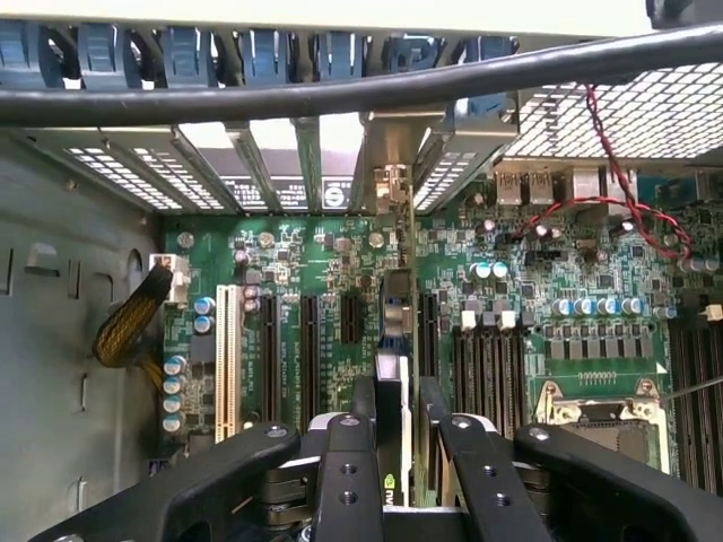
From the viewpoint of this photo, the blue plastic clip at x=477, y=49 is twelve centimetres away.
